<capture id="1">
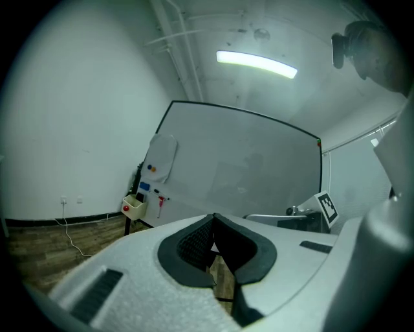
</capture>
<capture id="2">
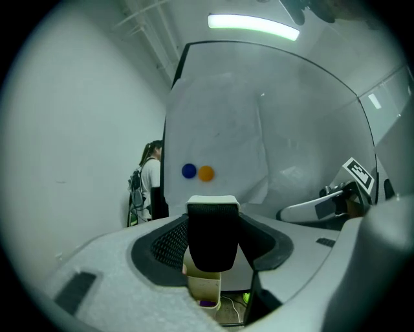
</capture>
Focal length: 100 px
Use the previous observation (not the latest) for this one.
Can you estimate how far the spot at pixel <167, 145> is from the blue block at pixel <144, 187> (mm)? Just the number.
308
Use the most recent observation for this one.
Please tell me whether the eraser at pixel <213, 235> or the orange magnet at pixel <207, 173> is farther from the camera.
orange magnet
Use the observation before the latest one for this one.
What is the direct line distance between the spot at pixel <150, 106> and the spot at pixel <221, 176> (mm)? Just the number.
2159
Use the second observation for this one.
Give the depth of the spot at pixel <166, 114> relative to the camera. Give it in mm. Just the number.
206
